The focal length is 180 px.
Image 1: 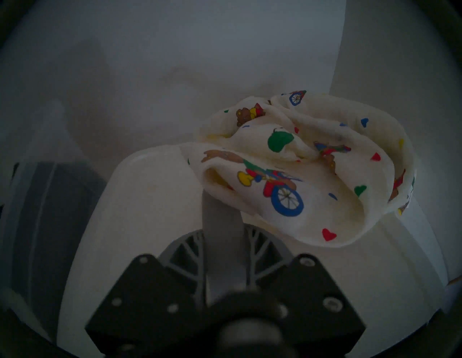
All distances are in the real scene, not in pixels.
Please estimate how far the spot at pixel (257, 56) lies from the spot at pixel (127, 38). 9.4 inches
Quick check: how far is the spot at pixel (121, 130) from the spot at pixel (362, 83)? 21.3 inches
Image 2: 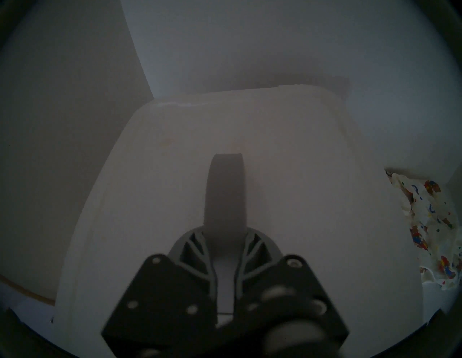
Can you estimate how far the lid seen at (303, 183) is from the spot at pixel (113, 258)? 6.9 inches
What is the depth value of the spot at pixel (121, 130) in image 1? 14.8 inches
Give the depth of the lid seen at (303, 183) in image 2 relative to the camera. 6.0 inches
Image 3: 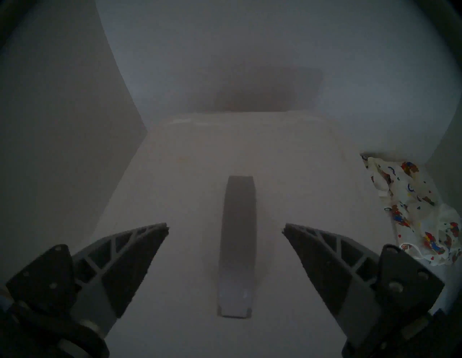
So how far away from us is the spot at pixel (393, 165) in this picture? 16.6 inches
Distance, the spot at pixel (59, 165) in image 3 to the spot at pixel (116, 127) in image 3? 6.8 inches
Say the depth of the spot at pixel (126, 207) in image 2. 6.1 inches
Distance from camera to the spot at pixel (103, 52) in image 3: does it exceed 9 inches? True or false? True
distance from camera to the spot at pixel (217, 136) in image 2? 7.3 inches
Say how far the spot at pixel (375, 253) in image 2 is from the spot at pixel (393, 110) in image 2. 15.8 inches
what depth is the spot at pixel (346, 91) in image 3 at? 14.5 inches
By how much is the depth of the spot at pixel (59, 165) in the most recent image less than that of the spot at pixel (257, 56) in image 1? 2.4 inches
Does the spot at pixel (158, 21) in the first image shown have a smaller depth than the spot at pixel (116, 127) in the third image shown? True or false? True
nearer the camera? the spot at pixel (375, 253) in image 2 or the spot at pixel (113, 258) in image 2 The spot at pixel (375, 253) in image 2
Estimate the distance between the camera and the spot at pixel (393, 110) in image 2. 12.9 inches
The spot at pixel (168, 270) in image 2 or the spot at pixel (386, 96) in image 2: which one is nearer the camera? The spot at pixel (168, 270) in image 2
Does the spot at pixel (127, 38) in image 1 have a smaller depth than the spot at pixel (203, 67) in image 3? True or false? True
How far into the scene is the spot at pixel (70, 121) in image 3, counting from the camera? 11.0 inches
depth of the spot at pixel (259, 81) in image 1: 14.7 inches
